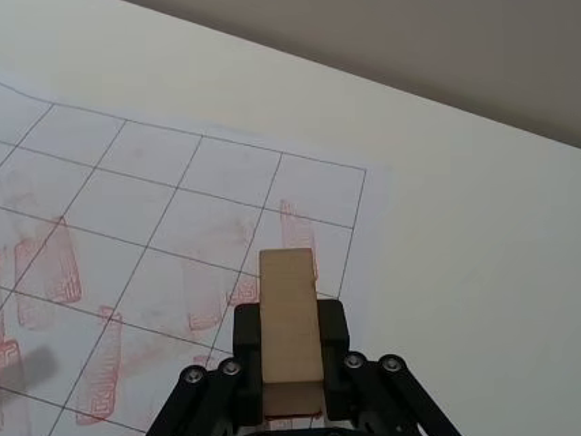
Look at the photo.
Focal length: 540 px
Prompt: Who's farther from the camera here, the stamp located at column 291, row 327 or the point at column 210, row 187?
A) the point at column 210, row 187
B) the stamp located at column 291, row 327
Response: A)

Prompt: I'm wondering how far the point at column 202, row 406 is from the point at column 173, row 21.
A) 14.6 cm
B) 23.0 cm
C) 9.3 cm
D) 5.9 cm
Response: B)

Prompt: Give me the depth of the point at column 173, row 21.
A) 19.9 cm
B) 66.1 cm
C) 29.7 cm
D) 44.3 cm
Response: C)

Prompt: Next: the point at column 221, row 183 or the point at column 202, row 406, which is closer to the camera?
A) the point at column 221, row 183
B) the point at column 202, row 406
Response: B)

